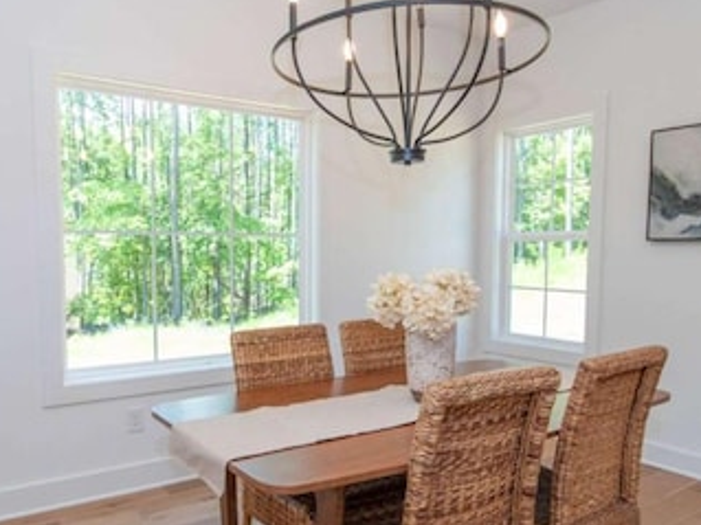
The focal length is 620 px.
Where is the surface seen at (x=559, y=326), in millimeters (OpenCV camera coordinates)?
(1360, 426, 4171)

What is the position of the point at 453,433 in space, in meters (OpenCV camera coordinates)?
(0.23, 0.39, 1.42)

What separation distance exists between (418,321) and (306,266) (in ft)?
5.86

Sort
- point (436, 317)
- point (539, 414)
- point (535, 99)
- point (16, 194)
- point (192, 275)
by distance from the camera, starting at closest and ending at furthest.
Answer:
point (539, 414)
point (436, 317)
point (16, 194)
point (192, 275)
point (535, 99)

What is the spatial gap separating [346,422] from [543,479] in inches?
32.7

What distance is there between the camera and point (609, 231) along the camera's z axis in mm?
3833

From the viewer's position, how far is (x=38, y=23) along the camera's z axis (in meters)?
2.78

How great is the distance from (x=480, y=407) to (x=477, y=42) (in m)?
3.75

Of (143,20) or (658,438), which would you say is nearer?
(143,20)

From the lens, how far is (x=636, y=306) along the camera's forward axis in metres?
3.72

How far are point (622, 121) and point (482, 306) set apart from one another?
1.53m

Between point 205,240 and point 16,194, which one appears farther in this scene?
point 205,240

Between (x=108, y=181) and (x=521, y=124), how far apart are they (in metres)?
2.72

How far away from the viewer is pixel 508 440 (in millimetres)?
1554

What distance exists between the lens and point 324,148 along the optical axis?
3743mm

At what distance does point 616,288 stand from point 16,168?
3.33 meters

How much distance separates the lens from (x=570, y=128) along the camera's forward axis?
4117mm

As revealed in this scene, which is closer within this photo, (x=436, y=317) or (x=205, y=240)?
(x=436, y=317)

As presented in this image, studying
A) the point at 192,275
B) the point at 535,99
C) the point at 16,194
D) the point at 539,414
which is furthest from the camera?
the point at 535,99

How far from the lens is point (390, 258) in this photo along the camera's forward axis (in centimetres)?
406

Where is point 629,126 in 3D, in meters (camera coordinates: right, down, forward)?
(1.60, -0.78, 3.72)

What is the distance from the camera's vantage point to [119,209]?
3.15 meters

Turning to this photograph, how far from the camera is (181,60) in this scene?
3.17 metres
